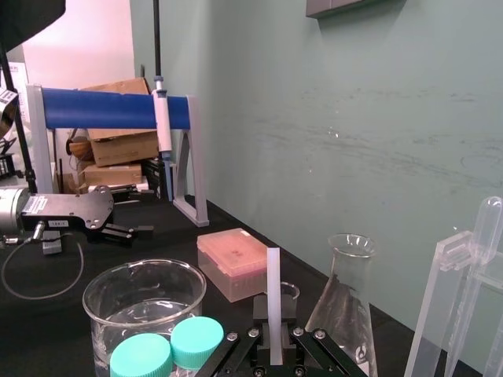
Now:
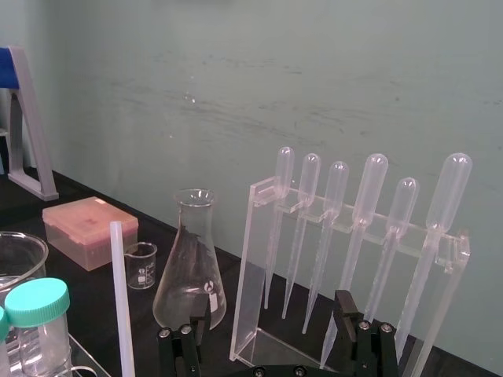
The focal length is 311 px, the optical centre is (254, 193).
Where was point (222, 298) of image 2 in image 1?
[373, 369]
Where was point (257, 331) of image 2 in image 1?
out of view
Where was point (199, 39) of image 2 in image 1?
[347, 74]
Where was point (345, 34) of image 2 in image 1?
out of view
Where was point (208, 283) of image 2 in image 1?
[361, 347]
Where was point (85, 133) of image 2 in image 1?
[232, 165]
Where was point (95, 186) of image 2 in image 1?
[235, 214]
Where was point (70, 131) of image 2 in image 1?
[220, 164]
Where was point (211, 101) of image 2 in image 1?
[356, 136]
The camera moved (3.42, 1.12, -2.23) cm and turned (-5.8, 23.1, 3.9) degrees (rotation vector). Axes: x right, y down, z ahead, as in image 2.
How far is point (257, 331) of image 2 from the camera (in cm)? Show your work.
Match in image 1: out of view, so can't triangulate
Depth by eye ≈ 34.8 cm
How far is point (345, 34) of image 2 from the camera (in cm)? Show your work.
Match in image 1: out of view, so can't triangulate
Depth by eye ≈ 57.2 cm
